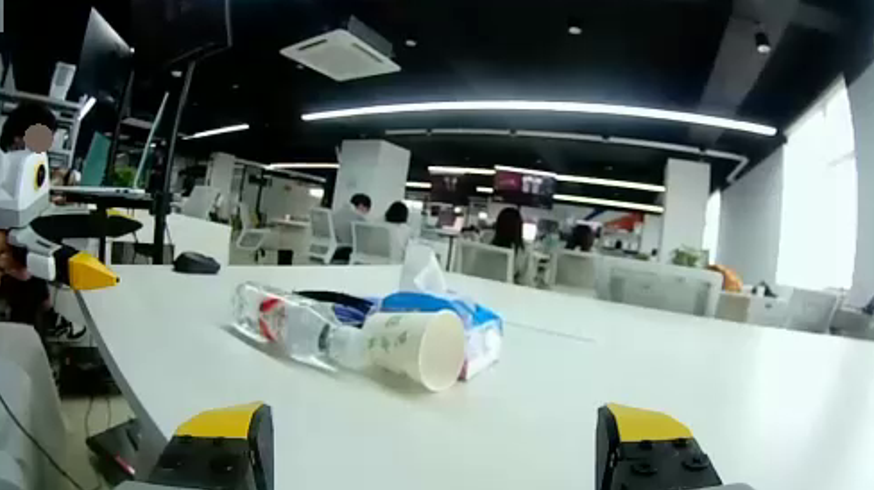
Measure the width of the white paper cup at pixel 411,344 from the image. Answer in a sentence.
Edge to edge, the white paper cup at pixel 411,344 spans 6.0 cm.

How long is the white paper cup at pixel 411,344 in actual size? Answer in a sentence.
The true length of the white paper cup at pixel 411,344, not its pixel size, is 9.1 cm.

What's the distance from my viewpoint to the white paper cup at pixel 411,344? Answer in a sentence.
The image puts the white paper cup at pixel 411,344 at a depth of 32.6 cm.

